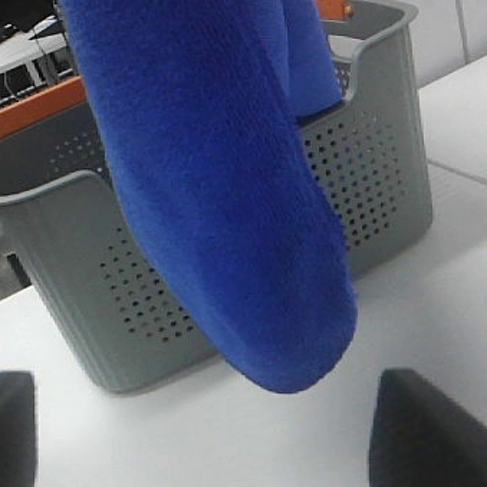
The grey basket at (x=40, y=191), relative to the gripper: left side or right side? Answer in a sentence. Relative to the gripper, the grey basket at (x=40, y=191) is on the left.
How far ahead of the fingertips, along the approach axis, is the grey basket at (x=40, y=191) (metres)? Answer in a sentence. The grey basket at (x=40, y=191) lies ahead of the gripper tips, along the gripper axis, by 0.34 m.
